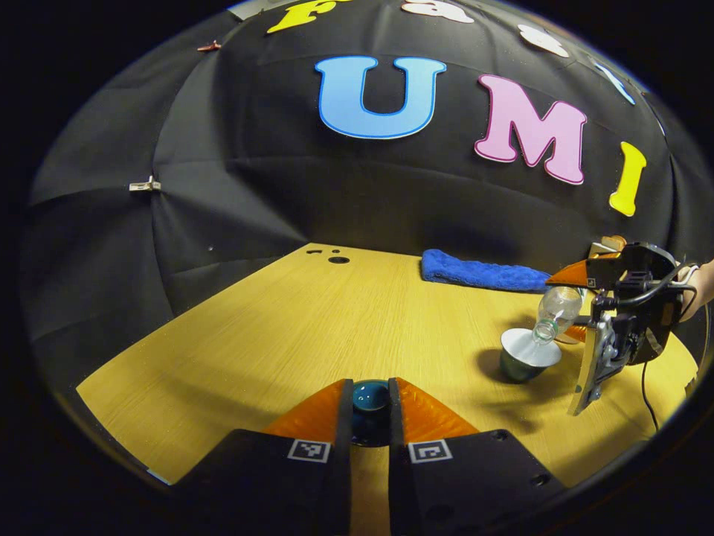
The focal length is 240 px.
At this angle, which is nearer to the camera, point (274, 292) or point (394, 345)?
point (394, 345)

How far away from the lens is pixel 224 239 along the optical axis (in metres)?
0.657

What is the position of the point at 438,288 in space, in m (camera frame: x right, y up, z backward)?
(0.173, -0.049, -0.478)

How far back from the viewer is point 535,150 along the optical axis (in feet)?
1.377

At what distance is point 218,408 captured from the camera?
15.5 cm

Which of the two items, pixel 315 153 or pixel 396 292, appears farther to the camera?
pixel 315 153

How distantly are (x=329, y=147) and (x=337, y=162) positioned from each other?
0.053 m

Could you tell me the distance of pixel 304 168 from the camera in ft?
1.943

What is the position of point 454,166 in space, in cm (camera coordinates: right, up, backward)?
(24.8, 29.7, -51.5)

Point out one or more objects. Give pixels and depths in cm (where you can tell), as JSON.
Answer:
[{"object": "clear water bottle", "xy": [556, 309]}, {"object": "table", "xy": [306, 327], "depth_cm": 31.2}, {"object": "folded blue towel", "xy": [483, 272], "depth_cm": 54.1}, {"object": "dark teal teacup lid", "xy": [370, 398], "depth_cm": 11.4}]

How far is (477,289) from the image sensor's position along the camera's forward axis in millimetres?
480

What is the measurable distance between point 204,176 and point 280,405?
0.716 metres

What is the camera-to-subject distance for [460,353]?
264 millimetres

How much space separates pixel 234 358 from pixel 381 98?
0.669 m

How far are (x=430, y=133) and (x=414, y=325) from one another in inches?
20.22

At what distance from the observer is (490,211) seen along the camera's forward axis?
55.1 cm

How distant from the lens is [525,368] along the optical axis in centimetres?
18.1
